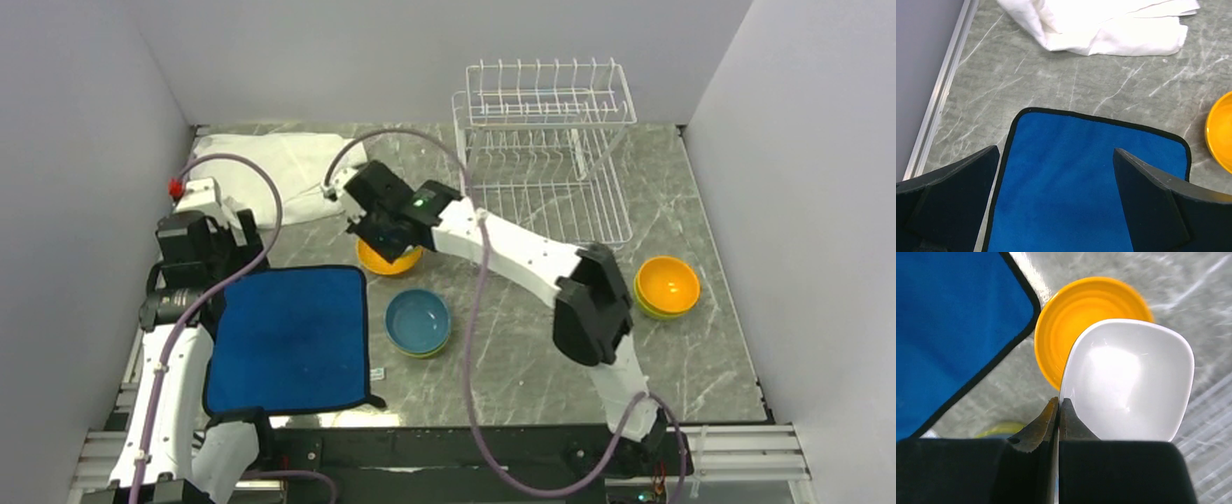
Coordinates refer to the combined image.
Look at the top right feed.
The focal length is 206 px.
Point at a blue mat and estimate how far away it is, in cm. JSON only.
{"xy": [1090, 178], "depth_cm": 30.4}
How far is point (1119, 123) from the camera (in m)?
0.32
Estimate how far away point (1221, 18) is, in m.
0.35
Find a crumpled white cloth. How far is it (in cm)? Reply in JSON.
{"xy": [1106, 26], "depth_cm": 31.2}
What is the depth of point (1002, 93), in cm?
32.3
